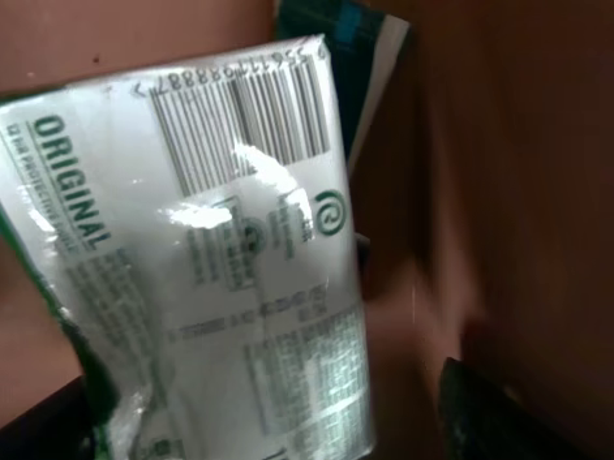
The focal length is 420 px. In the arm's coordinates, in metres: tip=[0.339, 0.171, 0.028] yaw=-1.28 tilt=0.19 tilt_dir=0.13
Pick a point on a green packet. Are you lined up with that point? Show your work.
Green packet: pixel (157, 176)
Going straight down, the gripper lands at: (261, 388)
Error right in the picture ≈ -0.015 m
Error up in the picture ≈ 0.050 m
Picture right, in the arm's axes = (cos(yaw), sin(yaw)) = (cos(-1.28), sin(-1.28)) = (0.287, -0.958)
Picture up, in the arm's axes = (-sin(yaw), cos(yaw)) = (0.958, 0.287)
Move = error right × picture right + error up × picture up = -0.015 × (0.287, -0.958) + 0.050 × (0.958, 0.287) = (0.044, 0.029) m
Goal = tip + move = (0.339, 0.171) + (0.044, 0.029) = (0.383, 0.200) m
Distance to move = √(0.044² + 0.029²) = 0.053 m
Lined up (within 0.02 m)? 0.053 ≥ 0.02, so no
